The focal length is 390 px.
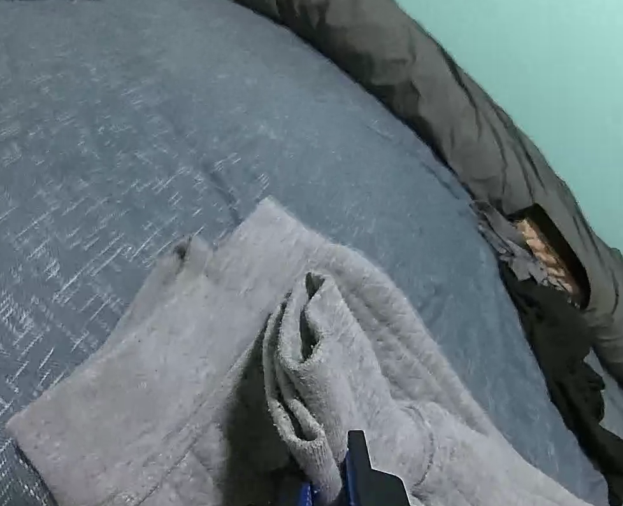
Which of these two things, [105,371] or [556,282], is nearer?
[105,371]

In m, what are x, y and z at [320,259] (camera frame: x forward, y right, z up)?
(0.183, 0.004, -0.003)

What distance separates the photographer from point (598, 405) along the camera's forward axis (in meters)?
0.49

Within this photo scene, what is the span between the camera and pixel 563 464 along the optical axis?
0.35 meters

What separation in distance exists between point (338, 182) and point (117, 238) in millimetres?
250

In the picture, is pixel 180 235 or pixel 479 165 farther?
pixel 479 165

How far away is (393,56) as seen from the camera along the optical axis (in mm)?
717

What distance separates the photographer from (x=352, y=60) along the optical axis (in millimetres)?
732

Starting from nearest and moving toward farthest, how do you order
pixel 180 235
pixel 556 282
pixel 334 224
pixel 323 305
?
pixel 323 305 → pixel 180 235 → pixel 334 224 → pixel 556 282

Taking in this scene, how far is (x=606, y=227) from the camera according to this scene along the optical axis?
977 millimetres

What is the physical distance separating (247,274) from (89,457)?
0.311 feet

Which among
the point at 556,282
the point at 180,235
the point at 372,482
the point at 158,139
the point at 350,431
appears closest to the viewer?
the point at 372,482

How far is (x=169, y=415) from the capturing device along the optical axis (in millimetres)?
115

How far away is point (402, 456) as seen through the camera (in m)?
0.14

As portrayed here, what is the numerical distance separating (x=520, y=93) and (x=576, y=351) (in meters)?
0.74

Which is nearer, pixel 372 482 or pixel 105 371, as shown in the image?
pixel 372 482

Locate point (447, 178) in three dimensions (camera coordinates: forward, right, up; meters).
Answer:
(0.720, 0.259, 0.152)

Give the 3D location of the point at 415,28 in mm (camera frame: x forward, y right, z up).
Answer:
(767, 222, 526)

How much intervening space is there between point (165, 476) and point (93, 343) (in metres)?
0.07

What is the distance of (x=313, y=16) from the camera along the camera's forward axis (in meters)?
0.70

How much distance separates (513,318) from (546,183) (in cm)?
49.2

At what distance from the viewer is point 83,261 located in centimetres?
15.8

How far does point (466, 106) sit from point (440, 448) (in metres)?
0.79
